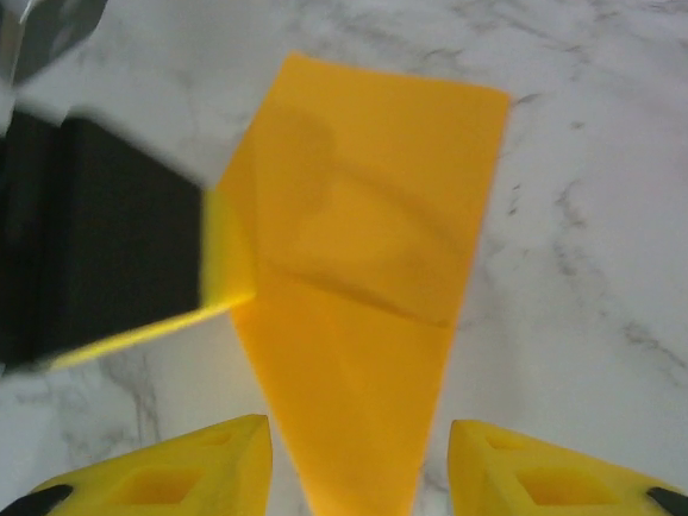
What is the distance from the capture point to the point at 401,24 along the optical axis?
0.700 ft

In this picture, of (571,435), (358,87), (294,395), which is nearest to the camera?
(571,435)

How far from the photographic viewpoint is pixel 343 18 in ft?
0.727

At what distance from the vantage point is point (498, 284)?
0.541 ft

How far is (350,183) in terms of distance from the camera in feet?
0.617

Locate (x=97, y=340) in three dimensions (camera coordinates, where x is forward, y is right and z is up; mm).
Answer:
(100, -52, -18)

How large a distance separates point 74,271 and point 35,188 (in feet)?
0.075

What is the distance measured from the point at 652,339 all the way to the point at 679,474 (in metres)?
0.041

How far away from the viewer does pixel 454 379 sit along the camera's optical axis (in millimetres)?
157

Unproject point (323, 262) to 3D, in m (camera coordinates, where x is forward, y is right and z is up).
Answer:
(0.177, -0.008, -0.002)

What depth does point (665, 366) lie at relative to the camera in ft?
0.476

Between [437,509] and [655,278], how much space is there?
10.5 cm

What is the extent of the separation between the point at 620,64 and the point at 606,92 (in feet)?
0.048

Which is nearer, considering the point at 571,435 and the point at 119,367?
the point at 571,435

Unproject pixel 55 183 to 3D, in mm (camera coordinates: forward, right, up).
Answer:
(109, -67, 17)

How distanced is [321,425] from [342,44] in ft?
0.545

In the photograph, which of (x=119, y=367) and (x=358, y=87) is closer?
(x=119, y=367)

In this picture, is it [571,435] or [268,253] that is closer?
[571,435]

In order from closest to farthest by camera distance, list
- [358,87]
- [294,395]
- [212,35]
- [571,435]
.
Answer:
[571,435]
[294,395]
[358,87]
[212,35]

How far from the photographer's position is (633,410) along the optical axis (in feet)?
0.469

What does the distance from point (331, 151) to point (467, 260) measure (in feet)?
0.238

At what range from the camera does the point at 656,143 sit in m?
0.170

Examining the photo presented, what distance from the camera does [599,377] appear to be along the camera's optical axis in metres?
0.148
